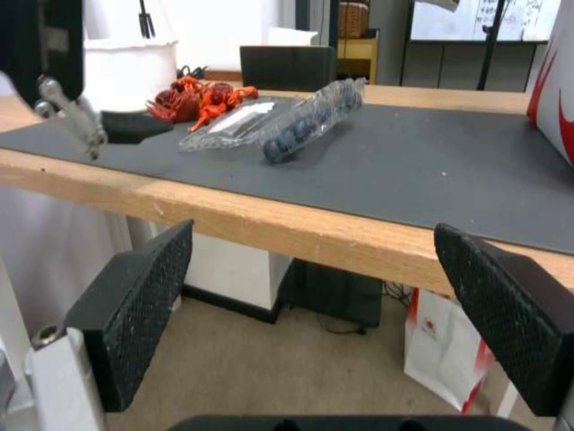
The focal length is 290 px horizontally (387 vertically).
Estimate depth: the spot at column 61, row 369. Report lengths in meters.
roughly 0.059 meters
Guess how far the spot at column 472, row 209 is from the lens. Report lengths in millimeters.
roughly 243 millimeters
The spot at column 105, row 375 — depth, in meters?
roughly 0.069 meters
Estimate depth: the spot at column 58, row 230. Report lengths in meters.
roughly 1.063 meters
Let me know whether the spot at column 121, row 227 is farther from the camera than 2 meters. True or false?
false
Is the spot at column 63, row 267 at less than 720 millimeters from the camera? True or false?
false
